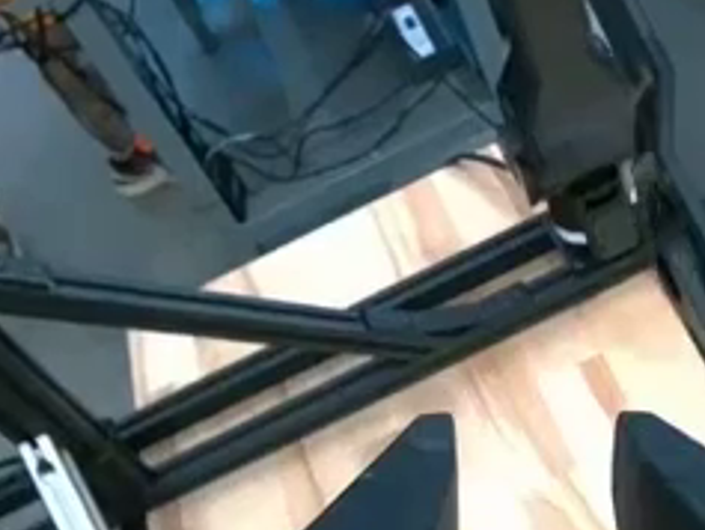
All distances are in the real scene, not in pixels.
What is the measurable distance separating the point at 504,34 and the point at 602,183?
132mm

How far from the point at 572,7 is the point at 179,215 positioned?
173.6 cm

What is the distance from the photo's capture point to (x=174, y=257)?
2.079 meters

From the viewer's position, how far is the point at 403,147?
191.9cm

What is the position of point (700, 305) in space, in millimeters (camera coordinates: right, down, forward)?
(101, 11, 271)

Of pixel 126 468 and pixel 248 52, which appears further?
pixel 248 52

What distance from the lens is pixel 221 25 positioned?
2622 mm

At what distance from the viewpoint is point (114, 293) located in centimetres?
55.2

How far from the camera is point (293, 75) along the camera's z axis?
2.272 metres

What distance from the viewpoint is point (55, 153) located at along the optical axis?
101.43 inches

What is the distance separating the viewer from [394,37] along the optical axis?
2.186m

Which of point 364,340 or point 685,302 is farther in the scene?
point 364,340

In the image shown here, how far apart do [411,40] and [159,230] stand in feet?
2.260

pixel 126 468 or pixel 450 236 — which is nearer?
pixel 126 468

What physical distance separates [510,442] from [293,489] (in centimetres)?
14.5

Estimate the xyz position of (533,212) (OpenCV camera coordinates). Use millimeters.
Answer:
(133, -38, 696)

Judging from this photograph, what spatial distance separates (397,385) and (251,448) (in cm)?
10.5

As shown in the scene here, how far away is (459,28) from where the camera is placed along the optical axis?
82.49 inches

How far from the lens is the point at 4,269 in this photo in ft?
1.736

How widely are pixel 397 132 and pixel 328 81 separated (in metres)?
0.294

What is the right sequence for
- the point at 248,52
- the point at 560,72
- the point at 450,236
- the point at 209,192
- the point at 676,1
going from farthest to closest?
the point at 248,52 > the point at 209,192 > the point at 450,236 > the point at 560,72 > the point at 676,1

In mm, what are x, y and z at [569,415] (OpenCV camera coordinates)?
(134, 92, 579)

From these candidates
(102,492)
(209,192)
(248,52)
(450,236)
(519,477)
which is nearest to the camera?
(519,477)
